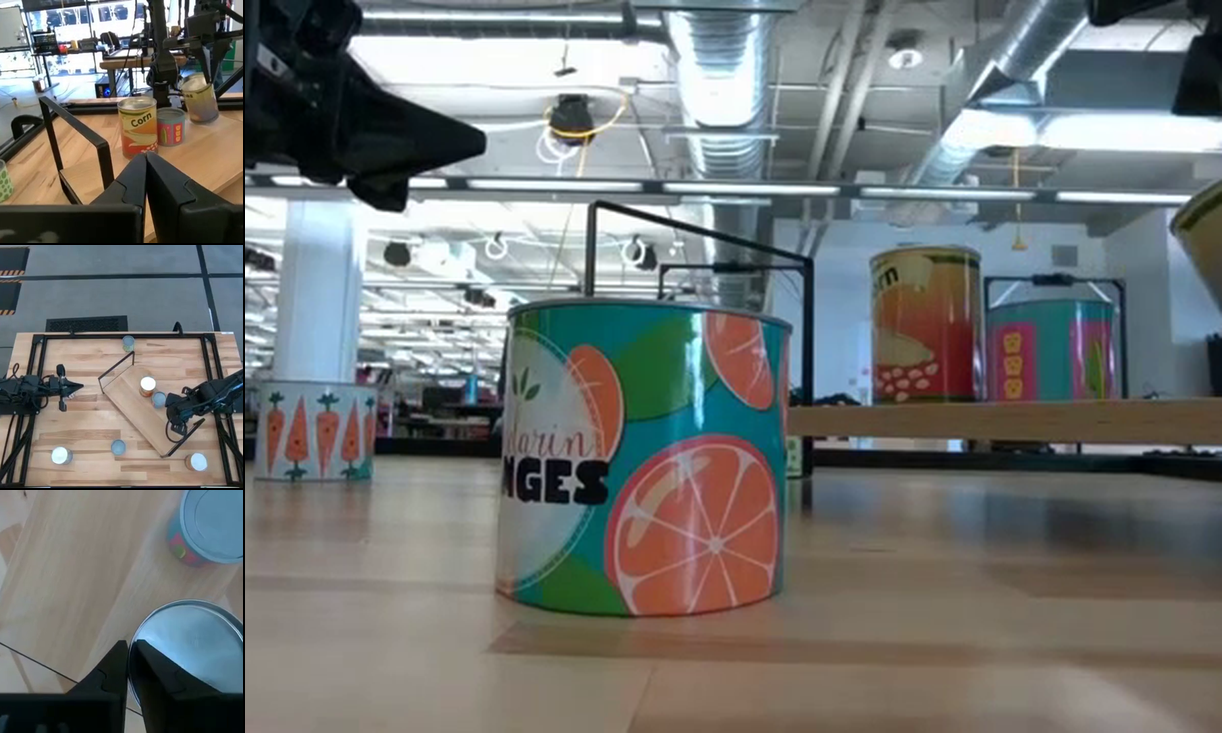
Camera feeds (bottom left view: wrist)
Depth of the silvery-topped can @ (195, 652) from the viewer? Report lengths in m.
0.13
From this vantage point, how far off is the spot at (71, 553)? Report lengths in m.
0.21
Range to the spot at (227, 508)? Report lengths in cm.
14
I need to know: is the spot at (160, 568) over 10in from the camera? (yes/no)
No.
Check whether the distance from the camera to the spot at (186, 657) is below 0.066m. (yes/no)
No.
